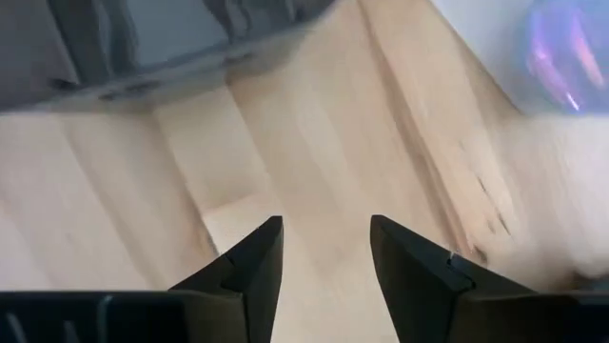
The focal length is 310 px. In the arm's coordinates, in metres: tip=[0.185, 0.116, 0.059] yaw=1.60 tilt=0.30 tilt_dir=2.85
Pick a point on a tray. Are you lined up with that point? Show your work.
Tray: pixel (143, 38)
Spot straight below the gripper: (308, 197)
Error right in the image ≈ -0.089 m
Error up in the image ≈ 0.086 m
Image right, in the arm's axes = (cos(yaw), sin(yaw)) = (cos(1.60), sin(1.60)) = (-0.029, 1.000)
Image up, in the arm's axes = (-sin(yaw), cos(yaw)) = (-1.000, -0.029)
Move = error right × image right + error up × image up = -0.089 × (-0.029, 1.000) + 0.086 × (-1.000, -0.029) = (-0.083, -0.091) m
New position = tip + move = (0.185, 0.116) + (-0.083, -0.091) = (0.102, 0.025) m
Length of the move = √((-0.083)² + (-0.091)²) = 0.123 m
Lined up (within 0.02 m)? 0.123 ≥ 0.02, so no
